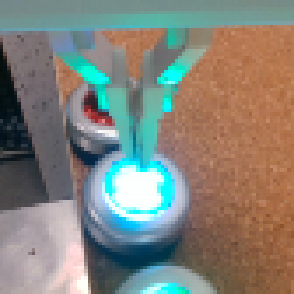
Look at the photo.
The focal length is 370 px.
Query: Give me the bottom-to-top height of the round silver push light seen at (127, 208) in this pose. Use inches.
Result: ~1.7 inches
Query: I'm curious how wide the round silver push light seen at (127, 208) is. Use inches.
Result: ~2.4 inches
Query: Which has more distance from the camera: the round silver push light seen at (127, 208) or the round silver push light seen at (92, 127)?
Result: the round silver push light seen at (92, 127)
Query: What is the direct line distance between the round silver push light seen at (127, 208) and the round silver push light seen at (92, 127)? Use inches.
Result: ~2.7 inches
